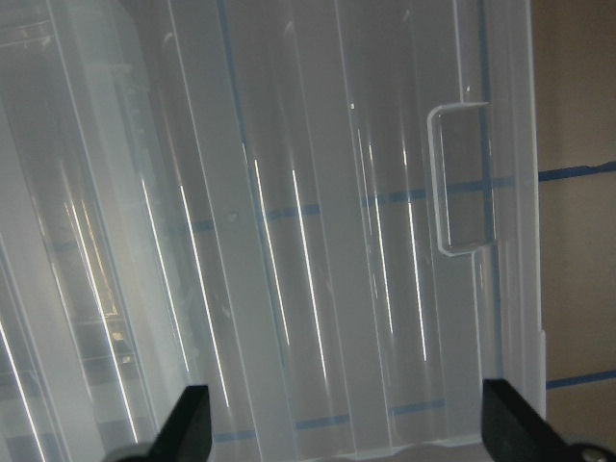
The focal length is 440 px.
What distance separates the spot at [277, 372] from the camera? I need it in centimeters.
The spot at [277, 372] has a depth from the camera of 48 cm.
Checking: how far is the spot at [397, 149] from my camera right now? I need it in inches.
The spot at [397, 149] has a depth from the camera of 17 in.
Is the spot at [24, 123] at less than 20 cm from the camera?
no
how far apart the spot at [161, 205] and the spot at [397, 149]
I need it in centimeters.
Going straight from the spot at [161, 205] to the spot at [397, 149] covers 23 cm.
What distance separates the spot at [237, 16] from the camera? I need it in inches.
The camera is separated from the spot at [237, 16] by 16 in.
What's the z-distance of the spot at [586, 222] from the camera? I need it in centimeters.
Relative to the camera, the spot at [586, 222] sits at a depth of 46 cm.
